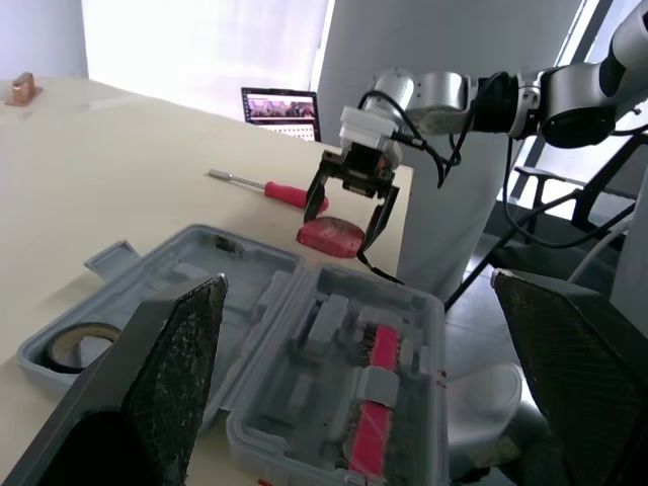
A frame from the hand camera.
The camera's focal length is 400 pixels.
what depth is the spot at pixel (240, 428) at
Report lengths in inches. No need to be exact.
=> The spot at pixel (240, 428) sits about 8 inches away.
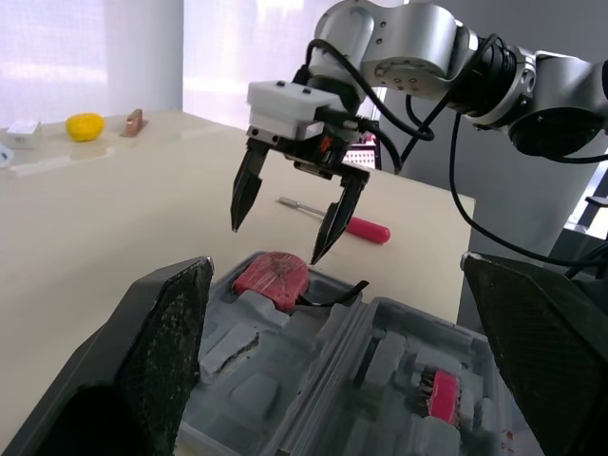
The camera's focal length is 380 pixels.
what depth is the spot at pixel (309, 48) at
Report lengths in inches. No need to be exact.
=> The spot at pixel (309, 48) sits about 11 inches away.
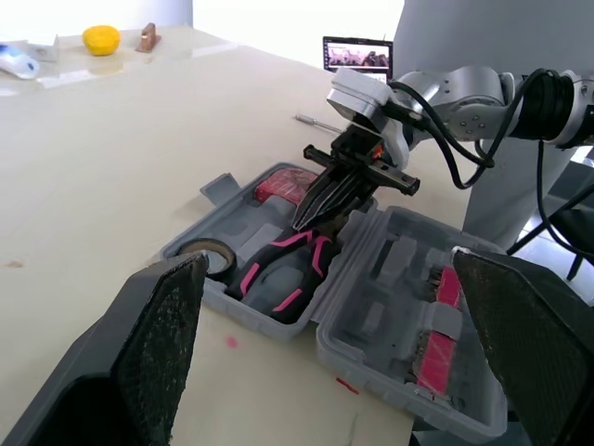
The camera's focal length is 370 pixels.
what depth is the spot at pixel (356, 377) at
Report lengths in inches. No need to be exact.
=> The spot at pixel (356, 377) sits about 8 inches away.
